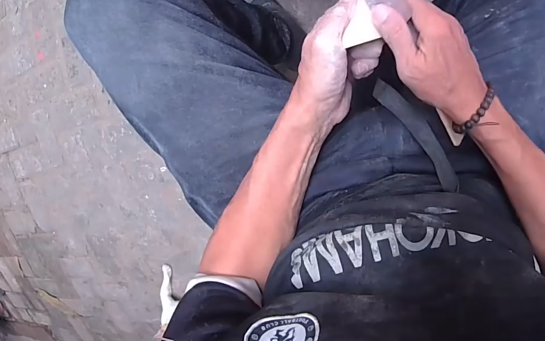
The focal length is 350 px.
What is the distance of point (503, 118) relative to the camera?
27.2 centimetres

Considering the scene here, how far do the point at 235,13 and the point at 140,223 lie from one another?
71.7 centimetres

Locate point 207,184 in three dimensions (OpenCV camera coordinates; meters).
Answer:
(-0.072, 0.016, 0.384)

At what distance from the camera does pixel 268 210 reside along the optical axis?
0.342m

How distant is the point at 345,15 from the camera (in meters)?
0.283

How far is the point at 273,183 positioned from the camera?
0.337 metres

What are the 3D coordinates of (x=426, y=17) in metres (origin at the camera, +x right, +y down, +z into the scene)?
(0.128, -0.131, 0.260)

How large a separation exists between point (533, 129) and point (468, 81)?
0.163m

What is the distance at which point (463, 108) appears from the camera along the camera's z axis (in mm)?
274

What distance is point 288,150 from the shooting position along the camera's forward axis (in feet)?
1.072

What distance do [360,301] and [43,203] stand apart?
3.692ft

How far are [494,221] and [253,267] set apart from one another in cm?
24.2

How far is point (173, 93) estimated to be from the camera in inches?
12.62

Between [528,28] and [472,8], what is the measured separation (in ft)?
0.264

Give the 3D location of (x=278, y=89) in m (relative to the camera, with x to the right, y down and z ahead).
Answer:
(0.006, -0.087, 0.370)

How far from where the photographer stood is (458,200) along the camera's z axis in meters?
0.296

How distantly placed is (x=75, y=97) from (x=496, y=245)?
37.88 inches

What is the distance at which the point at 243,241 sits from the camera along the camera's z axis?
345mm
